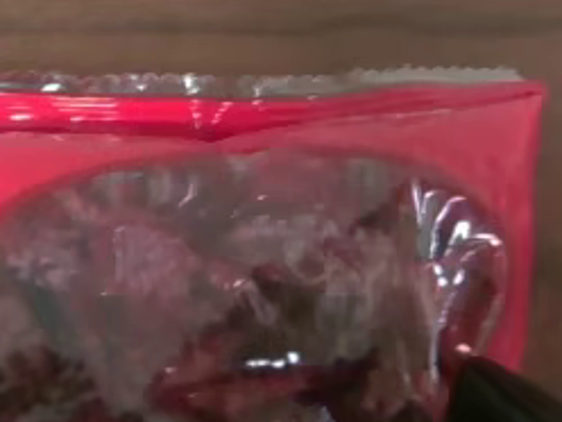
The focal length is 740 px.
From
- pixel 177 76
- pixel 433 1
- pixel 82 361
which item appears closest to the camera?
pixel 82 361

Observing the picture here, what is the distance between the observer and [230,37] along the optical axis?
144 mm

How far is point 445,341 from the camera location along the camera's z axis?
0.100 m

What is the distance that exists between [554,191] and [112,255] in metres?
0.089

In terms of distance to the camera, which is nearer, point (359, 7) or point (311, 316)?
point (311, 316)

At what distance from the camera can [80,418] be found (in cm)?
8.6

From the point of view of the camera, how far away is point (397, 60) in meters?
0.150

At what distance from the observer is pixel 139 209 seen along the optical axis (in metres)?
0.095

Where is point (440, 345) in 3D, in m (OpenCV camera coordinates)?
(0.019, 0.017, 0.100)

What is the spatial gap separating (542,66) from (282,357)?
0.094 m

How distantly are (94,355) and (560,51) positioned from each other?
0.384ft

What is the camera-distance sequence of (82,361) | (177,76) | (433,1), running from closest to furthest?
(82,361)
(177,76)
(433,1)

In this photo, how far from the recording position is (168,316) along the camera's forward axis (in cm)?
9.1

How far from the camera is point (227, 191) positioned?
98 mm

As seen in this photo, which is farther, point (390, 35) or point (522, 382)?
point (390, 35)

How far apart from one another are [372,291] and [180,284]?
0.024m

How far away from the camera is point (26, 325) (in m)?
0.087

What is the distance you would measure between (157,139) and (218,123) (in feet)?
0.034

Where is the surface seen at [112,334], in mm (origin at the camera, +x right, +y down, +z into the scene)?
(-21, 15, 89)

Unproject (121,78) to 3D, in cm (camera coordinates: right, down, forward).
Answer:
(-3.0, -2.5, 13.4)

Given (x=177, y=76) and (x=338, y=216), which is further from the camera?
(x=177, y=76)

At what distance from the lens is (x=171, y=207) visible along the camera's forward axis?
0.096 metres

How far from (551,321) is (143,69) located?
8.4cm
